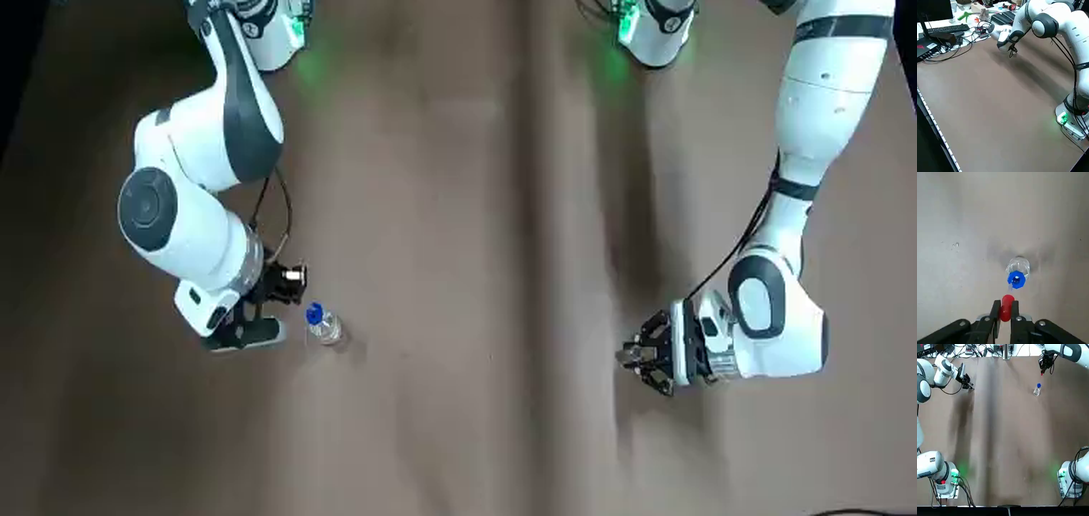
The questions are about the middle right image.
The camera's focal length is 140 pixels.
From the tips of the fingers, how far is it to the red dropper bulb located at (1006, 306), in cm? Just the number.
1.3
